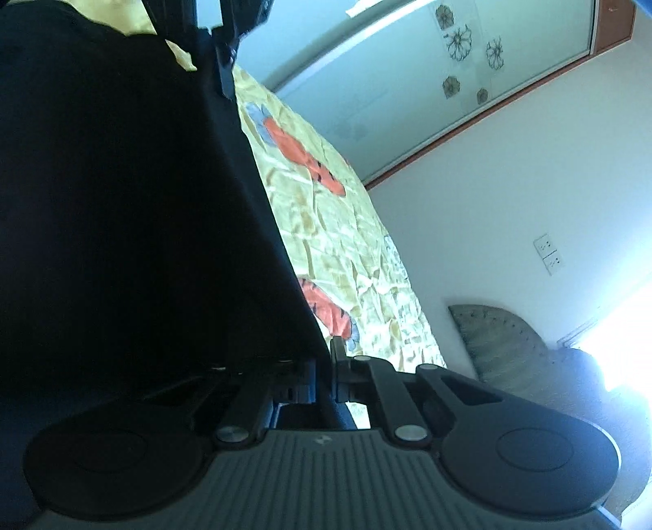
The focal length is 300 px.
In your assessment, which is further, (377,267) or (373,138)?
(373,138)

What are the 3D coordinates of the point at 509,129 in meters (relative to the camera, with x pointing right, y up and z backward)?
(0.917, 0.719, -1.184)

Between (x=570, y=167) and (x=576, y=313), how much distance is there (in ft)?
2.24

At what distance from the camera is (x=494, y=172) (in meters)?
1.22

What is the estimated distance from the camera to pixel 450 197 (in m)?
1.32

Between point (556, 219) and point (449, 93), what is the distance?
731 mm

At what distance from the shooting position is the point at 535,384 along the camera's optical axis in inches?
39.29

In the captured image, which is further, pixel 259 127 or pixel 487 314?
pixel 487 314

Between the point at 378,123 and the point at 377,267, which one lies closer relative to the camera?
the point at 377,267

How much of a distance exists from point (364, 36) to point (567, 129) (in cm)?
113.9

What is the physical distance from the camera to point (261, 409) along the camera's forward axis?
0.06 m

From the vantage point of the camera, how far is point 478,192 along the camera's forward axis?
1256 mm

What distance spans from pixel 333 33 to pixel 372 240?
0.66m

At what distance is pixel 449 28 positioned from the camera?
0.73m

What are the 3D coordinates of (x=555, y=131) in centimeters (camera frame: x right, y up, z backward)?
(114.1, 70.5, -106.2)

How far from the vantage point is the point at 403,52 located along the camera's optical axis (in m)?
0.81

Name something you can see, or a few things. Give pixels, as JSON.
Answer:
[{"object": "pants", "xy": [122, 204]}]

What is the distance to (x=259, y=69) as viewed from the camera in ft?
2.44
